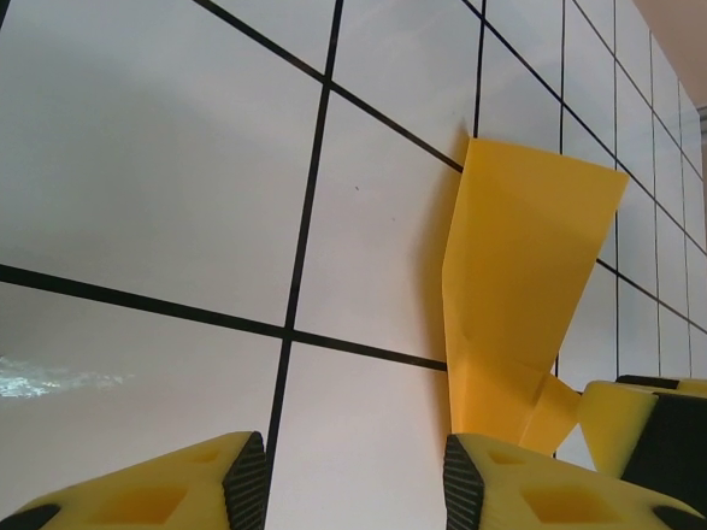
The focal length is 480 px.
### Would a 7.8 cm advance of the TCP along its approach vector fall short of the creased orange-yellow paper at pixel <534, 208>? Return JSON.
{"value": true}

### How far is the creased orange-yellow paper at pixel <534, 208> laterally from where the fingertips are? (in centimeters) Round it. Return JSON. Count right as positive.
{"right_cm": 9}

